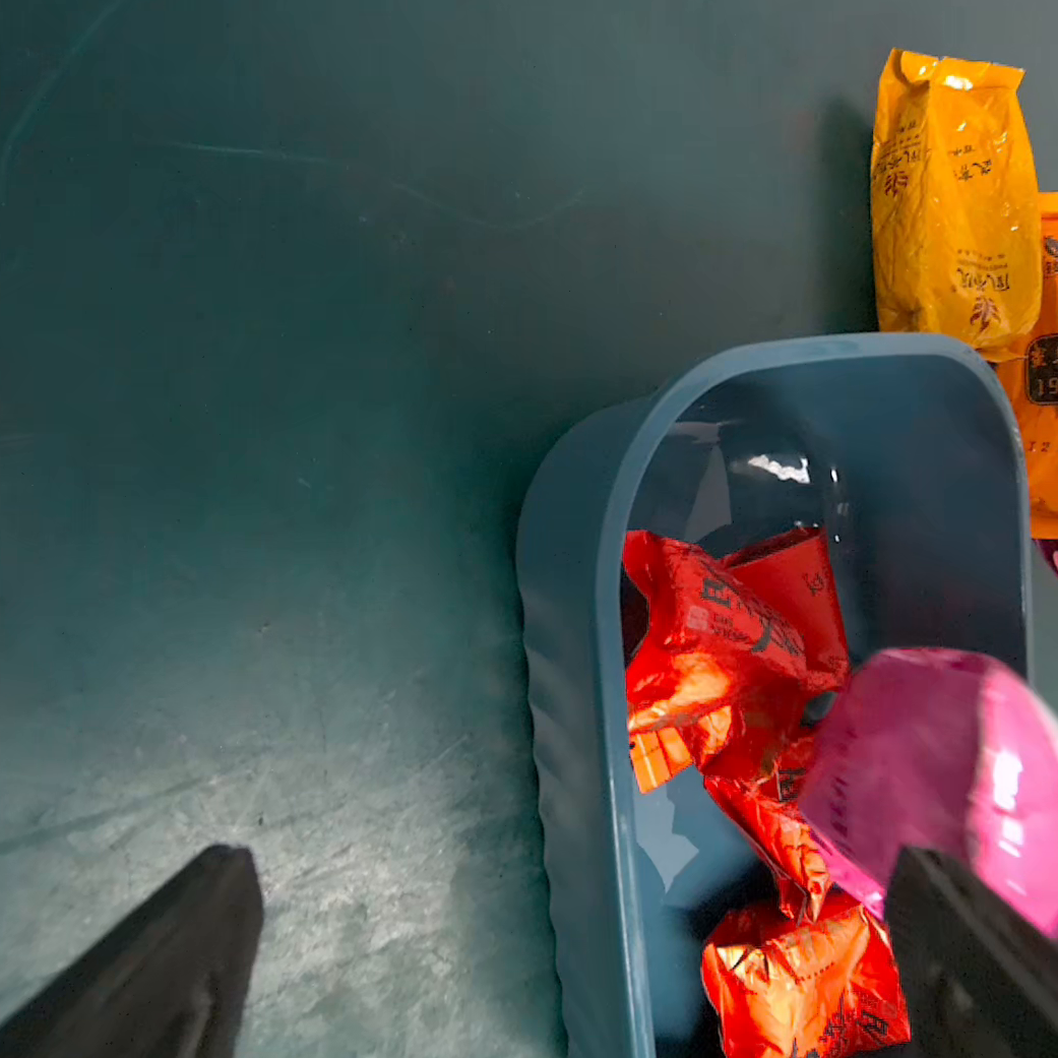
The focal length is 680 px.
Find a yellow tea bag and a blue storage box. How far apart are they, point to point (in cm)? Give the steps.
Yellow tea bag: pixel (955, 207), depth: about 24.3 cm
Blue storage box: pixel (861, 436), depth: about 23.7 cm
Offset in the image plane: about 8.5 cm
Depth offset = 24.3 - 23.7 = 0.6 cm
Distance = sqrt(offset in the image plane^2 + depth offset^2) = sqrt(8.5^2 + 0.6^2) = 8.5 cm
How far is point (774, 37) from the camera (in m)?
0.24
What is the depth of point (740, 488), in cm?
23.4
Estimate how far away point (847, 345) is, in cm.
16.6
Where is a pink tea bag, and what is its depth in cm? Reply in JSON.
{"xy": [948, 766], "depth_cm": 13.2}
